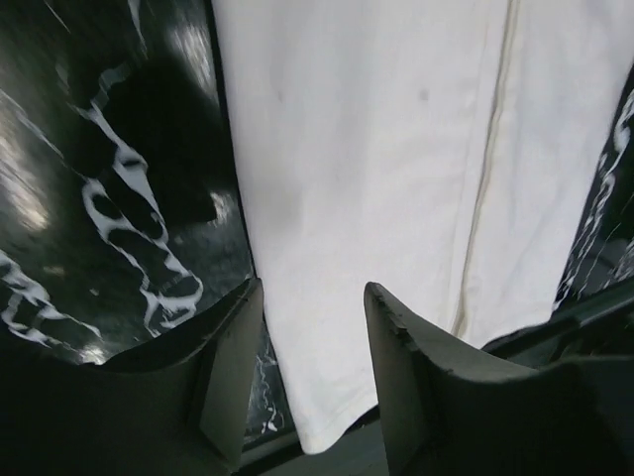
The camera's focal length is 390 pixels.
What's the distance to the cloth seen at [362, 101] from the camera position?
Answer: Looks like 16.9 cm.
Work out how far left or right the cloth seen at [362, 101] is from the claw.
Answer: Something like 2.1 cm to the right.
